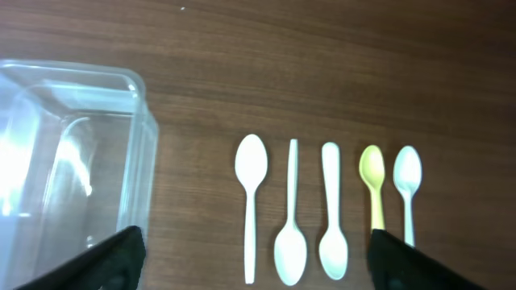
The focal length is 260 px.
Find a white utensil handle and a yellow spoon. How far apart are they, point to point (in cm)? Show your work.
White utensil handle: pixel (330, 148), depth ≈ 33.3 cm
Yellow spoon: pixel (372, 168), depth ≈ 32.6 cm
Gap in the image plane ≈ 5.6 cm
Depth gap = 33.3 - 32.6 = 0.7 cm
Total distance = √(gap in the image plane² + depth gap²) = √(5.6² + 0.7²) = 5.6 cm
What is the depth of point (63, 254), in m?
0.275
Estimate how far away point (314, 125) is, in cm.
34.2
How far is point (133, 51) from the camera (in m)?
0.335
